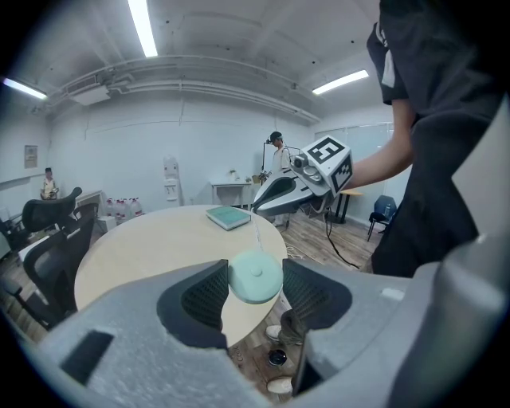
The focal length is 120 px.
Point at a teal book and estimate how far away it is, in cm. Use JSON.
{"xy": [229, 217], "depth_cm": 65.9}
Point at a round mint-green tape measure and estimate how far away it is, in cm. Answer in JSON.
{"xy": [255, 277], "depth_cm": 9.0}
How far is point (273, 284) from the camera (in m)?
0.085
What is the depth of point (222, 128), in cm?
259.9
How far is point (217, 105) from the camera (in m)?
2.402
